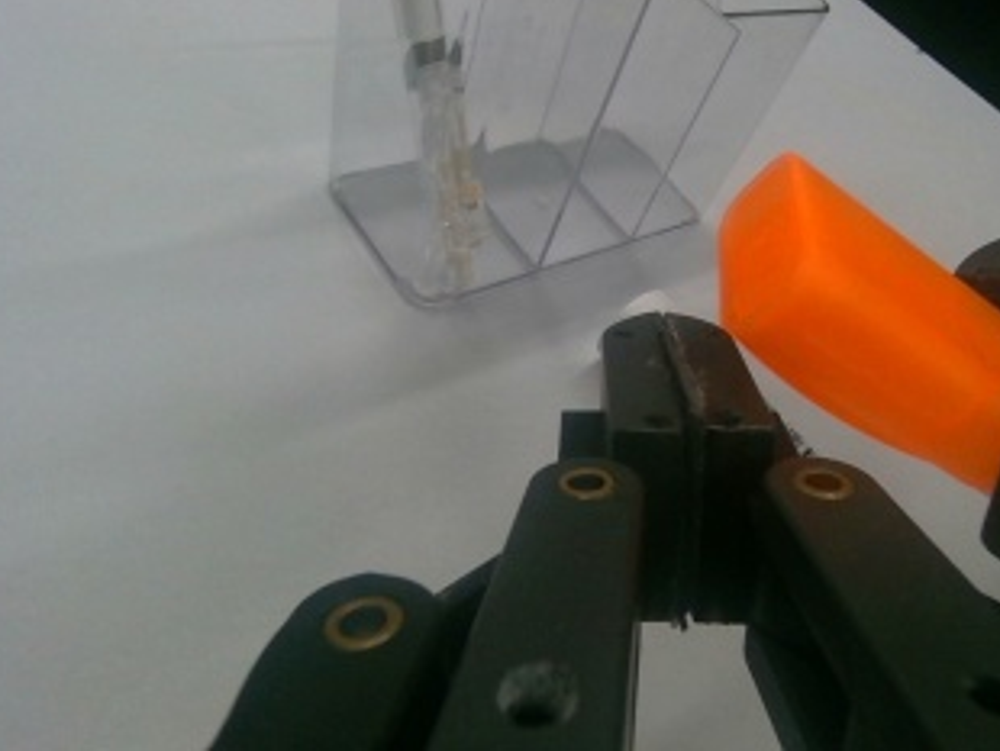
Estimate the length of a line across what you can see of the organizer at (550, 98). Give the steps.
Physical size ≈ 13.2 cm
Opposite edges: (333, 141), (746, 141)
Size in pixels = 746 − 333 = 413 px
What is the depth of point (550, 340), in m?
0.209
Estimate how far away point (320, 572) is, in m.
0.148
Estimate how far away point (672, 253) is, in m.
0.255
